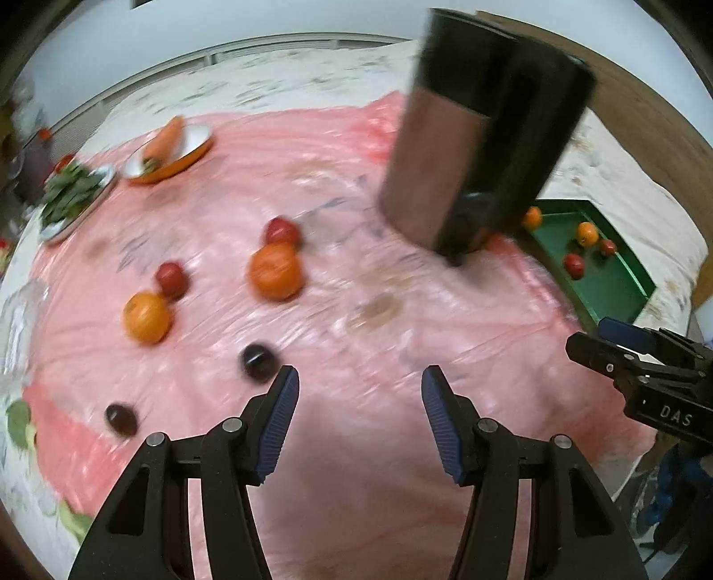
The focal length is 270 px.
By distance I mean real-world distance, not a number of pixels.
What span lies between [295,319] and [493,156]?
0.200 meters

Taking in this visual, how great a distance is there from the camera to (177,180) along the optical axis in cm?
28.9

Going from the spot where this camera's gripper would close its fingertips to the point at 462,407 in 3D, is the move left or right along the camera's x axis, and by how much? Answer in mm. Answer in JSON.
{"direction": "right", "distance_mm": 37}

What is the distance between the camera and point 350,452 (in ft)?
0.499

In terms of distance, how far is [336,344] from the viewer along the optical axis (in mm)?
194

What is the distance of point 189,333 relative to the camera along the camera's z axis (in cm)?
18.7

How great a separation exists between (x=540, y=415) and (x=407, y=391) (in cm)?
11.1

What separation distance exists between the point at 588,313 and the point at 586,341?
0.419 feet

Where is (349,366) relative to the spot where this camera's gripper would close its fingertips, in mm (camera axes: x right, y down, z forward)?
(-6, 10, 55)

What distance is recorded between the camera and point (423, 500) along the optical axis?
0.133 metres

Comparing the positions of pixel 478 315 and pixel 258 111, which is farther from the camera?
pixel 258 111

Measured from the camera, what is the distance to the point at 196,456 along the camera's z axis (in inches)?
2.48

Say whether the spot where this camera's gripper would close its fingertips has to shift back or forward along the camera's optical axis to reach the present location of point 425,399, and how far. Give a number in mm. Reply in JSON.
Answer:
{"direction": "back", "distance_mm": 19}

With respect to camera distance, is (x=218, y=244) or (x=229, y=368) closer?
(x=229, y=368)

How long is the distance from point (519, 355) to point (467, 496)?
0.118 m

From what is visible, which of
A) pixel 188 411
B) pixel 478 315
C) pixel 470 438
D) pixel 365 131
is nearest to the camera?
pixel 470 438

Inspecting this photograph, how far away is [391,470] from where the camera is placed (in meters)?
0.146

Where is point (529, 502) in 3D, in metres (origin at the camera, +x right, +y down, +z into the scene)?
(0.123, 0.145, 0.127)

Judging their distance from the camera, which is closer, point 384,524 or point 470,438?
point 470,438

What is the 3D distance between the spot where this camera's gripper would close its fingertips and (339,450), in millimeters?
63

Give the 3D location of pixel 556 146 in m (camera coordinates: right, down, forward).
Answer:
(0.117, -0.091, 0.110)

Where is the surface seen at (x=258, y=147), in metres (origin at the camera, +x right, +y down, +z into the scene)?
(-0.143, -0.221, 0.329)

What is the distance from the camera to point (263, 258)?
0.654 feet

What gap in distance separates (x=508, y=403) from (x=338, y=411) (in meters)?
0.123

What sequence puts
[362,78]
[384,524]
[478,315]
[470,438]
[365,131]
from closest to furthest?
[470,438] < [384,524] < [478,315] < [365,131] < [362,78]

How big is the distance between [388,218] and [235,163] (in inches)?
8.61

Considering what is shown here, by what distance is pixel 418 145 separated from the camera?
21.1cm
